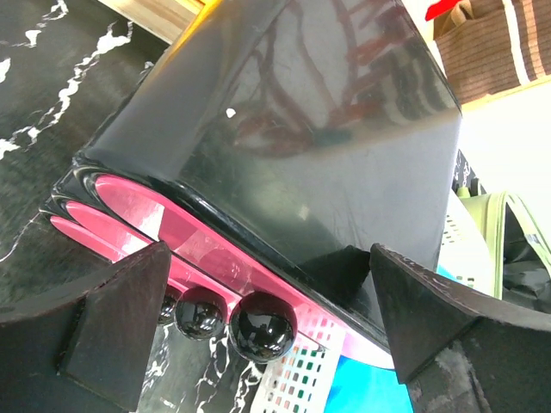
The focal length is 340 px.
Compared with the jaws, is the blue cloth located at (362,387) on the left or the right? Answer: right
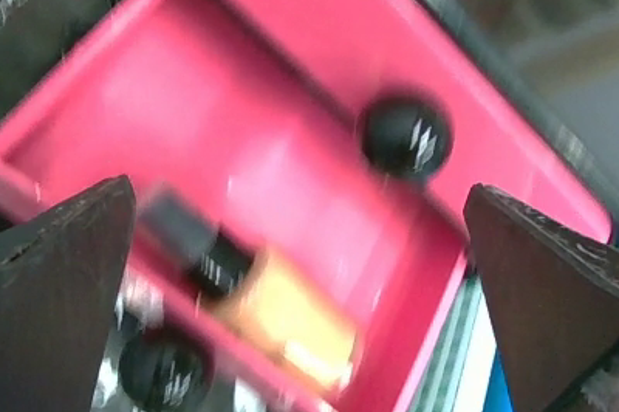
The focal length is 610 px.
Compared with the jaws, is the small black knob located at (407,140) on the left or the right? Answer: right
